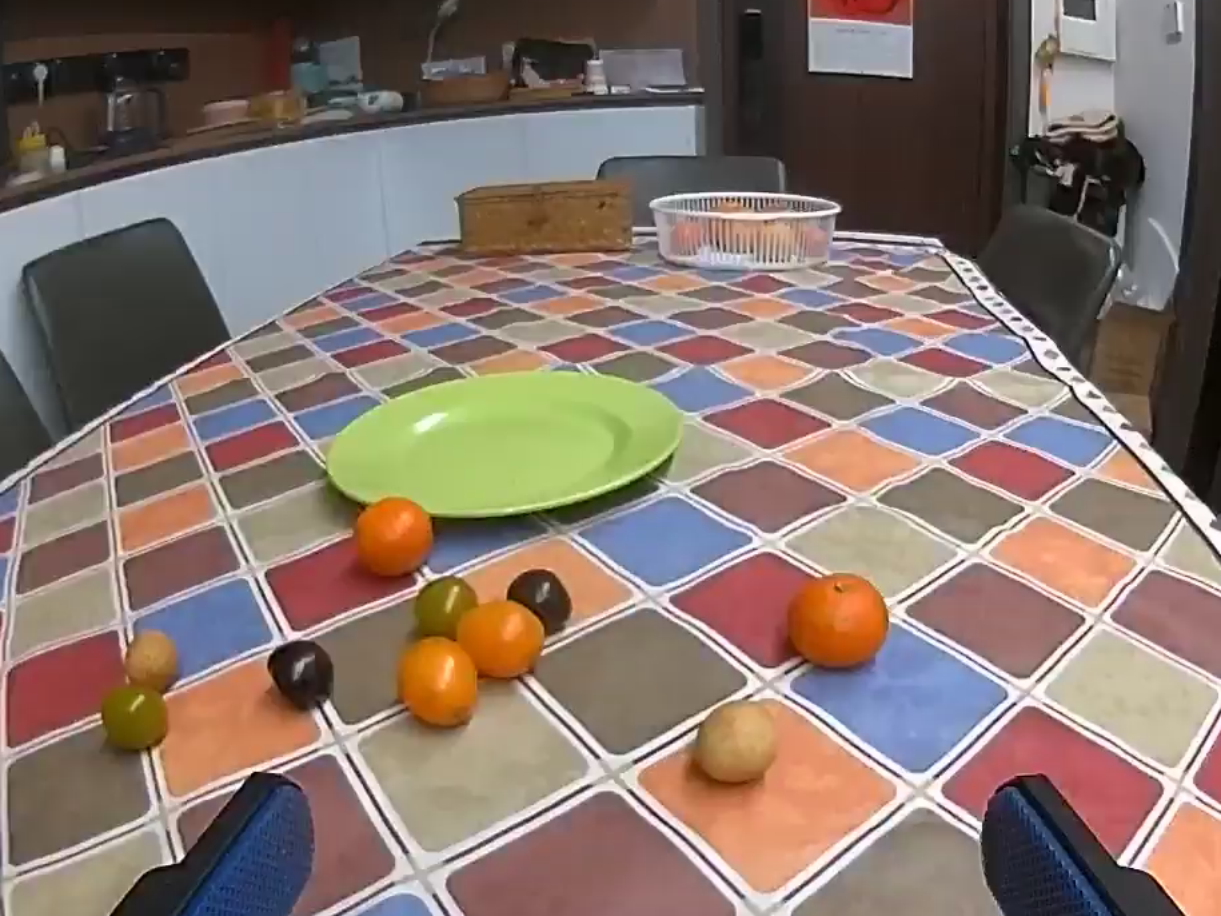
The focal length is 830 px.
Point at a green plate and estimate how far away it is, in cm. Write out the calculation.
Pixel: (498, 442)
Endpoints: (327, 464), (680, 425)
Apparent size = √((680 - 327)² + (464 - 425)²) = 355 px
Physical size ≈ 22.0 cm
Depth = focal length × physical size / apparent size = 830 × 22.0 / 355 = 51.4 cm
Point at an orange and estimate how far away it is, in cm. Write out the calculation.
Pixel: (838, 617)
Endpoints: (787, 621), (888, 621)
Apparent size = 888 - 787 = 101 px
Physical size ≈ 4.0 cm
Depth = focal length × physical size / apparent size = 830 × 4.0 / 101 = 32.9 cm
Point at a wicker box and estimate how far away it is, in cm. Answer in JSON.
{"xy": [535, 214], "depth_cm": 114.5}
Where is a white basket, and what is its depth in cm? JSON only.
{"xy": [713, 231], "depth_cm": 101.0}
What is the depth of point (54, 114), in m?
1.290
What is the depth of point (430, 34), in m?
2.153
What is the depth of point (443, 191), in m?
2.151
